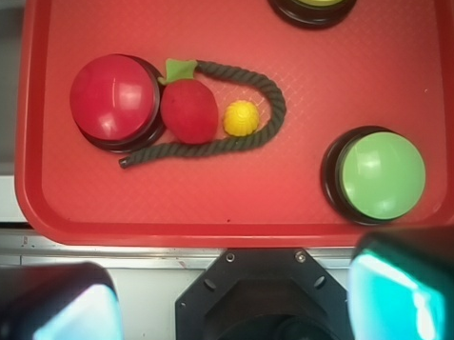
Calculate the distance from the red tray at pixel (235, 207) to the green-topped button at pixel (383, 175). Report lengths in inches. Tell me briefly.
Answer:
Close to 5.0 inches.
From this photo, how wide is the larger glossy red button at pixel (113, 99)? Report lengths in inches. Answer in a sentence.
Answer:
I'd put it at 2.9 inches.
